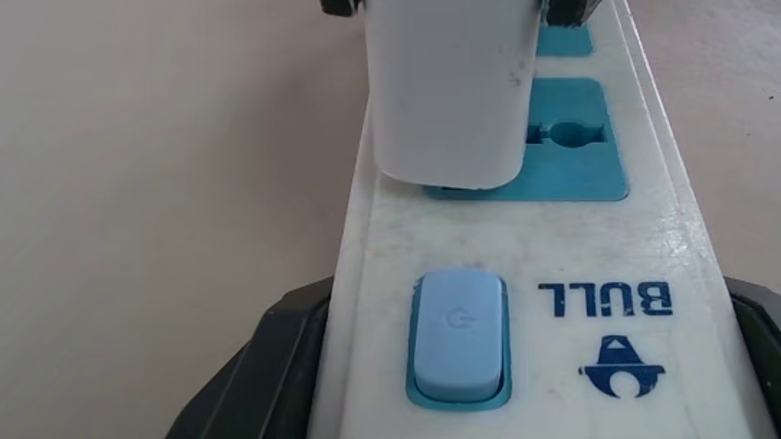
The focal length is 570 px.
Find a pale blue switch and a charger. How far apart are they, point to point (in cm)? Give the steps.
Pale blue switch: pixel (458, 337), depth ~ 7.4 cm
Charger: pixel (449, 48), depth ~ 7.5 cm
Gap in the image plane ~ 3.8 cm
Depth gap = 7.5 - 7.4 = 0.1 cm
Straight-line distance = sqrt(gap in the image plane**2 + depth gap**2) = sqrt(3.8**2 + 0.1**2) = 3.8 cm
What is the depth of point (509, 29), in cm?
7.3
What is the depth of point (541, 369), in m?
0.075
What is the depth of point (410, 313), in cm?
8.0
